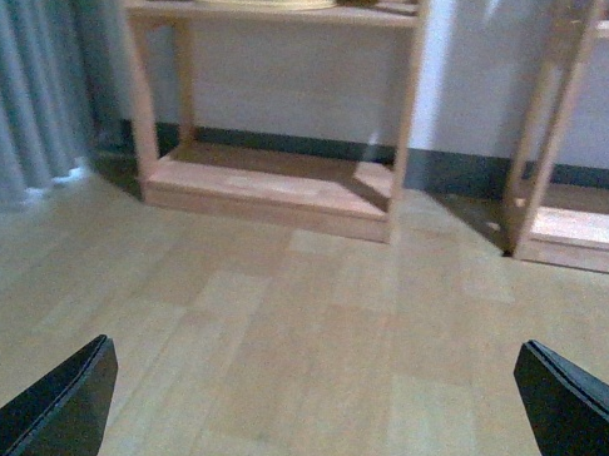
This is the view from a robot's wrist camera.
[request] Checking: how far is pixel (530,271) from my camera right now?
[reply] 107.0 cm.
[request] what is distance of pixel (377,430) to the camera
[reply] 68.5 cm.
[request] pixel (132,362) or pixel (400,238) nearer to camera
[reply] Pixel (132,362).
